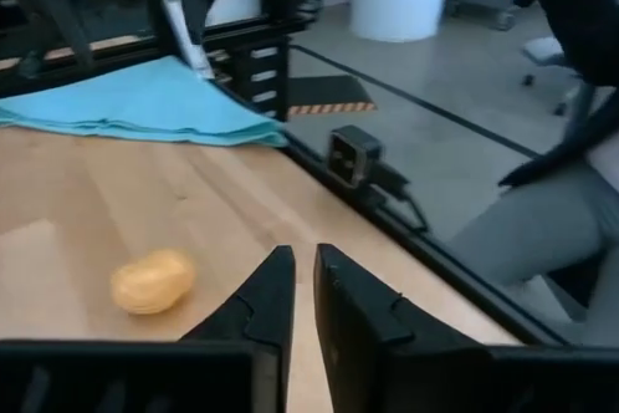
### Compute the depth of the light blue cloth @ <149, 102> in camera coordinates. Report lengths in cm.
52.2 centimeters.

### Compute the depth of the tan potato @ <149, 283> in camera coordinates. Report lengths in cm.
26.0 centimeters.

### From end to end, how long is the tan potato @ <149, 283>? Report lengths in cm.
5.6 centimeters.

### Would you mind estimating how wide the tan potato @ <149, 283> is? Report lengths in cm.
3.8 centimeters.

